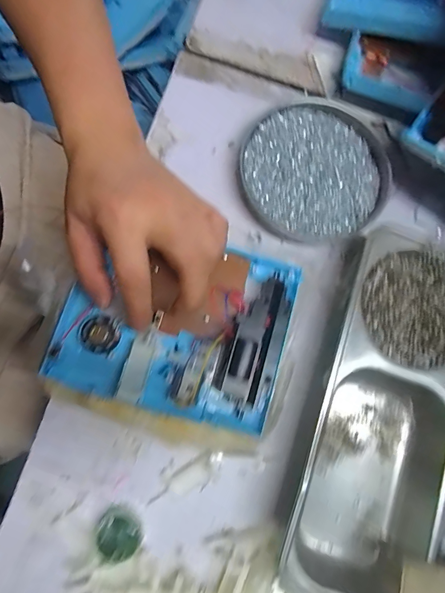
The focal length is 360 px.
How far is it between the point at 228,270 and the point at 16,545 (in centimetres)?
25.8

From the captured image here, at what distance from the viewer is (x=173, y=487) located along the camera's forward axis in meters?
0.282

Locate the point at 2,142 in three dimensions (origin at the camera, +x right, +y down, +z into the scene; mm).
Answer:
(-212, -149, 344)

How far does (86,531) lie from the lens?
267 millimetres

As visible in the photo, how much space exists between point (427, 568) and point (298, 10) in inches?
20.51

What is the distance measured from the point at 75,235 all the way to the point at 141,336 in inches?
3.30

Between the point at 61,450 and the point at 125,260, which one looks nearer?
the point at 125,260

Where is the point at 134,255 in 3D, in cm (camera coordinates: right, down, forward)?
(-5.4, -2.5, 22.1)

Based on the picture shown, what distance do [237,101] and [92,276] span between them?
238mm

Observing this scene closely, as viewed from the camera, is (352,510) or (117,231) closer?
(117,231)

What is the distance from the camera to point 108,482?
277mm

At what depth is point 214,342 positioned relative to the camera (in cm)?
26.7

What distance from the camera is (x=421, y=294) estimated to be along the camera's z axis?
0.290 meters

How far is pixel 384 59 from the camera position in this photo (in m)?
0.341

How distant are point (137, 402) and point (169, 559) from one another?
0.128 metres

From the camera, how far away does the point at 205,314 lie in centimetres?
27.3

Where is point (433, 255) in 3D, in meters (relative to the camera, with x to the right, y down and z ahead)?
(0.176, -0.034, 0.297)

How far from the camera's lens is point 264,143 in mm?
331

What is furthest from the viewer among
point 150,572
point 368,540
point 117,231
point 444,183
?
point 444,183

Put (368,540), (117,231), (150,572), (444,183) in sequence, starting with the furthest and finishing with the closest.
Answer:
(444,183), (368,540), (150,572), (117,231)

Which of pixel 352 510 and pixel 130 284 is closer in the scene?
pixel 130 284

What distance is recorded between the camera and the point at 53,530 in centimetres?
26.6

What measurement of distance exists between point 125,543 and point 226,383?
0.143 m
